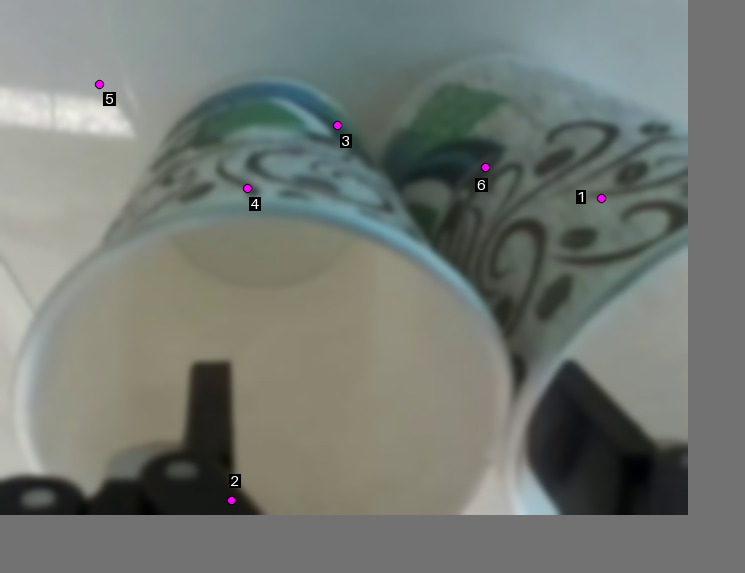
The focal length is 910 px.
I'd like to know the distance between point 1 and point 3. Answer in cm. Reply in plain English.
The vector from point 1 to point 3 has a length of 7.8 centimeters.
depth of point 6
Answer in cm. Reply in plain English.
Point 6 is at a depth of 20.4 centimeters.
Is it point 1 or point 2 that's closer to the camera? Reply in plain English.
Comparing point 1 with point 2, the nearer to the camera is point 2.
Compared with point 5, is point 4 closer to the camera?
yep
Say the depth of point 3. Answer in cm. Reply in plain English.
Point 3 sits 22.8 centimeters from the camera.
